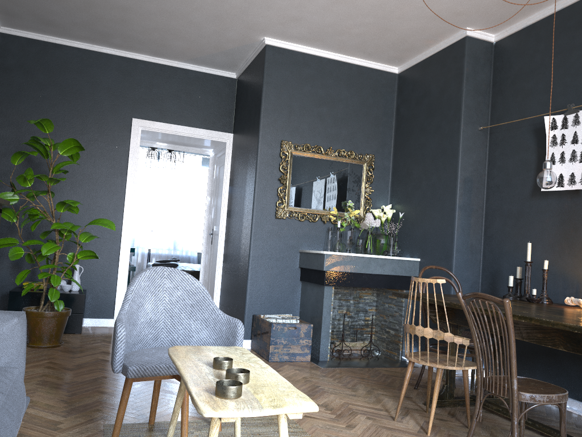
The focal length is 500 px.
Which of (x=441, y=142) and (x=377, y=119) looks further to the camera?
(x=377, y=119)

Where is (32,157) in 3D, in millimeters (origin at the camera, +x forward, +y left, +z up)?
(5214, 2673, 710)

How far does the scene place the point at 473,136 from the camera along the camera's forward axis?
4.42 meters

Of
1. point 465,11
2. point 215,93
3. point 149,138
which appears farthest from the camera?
point 149,138

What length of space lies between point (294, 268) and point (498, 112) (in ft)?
7.66

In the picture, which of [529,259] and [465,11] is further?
[465,11]

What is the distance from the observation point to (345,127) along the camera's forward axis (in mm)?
5219

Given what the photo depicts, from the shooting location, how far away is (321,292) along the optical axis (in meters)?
4.54

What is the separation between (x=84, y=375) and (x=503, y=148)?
373 centimetres

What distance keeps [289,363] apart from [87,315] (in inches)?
95.3

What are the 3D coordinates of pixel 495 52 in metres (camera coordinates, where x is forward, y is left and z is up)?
(4.50, -1.83, 1.55)

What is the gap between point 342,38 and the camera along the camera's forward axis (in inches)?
189

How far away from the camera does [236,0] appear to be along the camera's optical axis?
4.22m

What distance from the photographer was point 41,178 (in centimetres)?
416

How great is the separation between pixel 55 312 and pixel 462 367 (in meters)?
3.18

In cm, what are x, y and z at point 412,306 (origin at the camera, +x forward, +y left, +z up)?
(483, -116, -77)

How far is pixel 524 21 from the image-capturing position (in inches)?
164

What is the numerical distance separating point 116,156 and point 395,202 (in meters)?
3.05

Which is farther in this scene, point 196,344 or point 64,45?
point 64,45

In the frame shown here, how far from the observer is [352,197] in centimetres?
520

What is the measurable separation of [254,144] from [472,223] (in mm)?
2188

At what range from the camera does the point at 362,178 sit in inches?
206

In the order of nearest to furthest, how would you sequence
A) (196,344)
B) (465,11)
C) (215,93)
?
(196,344) → (465,11) → (215,93)
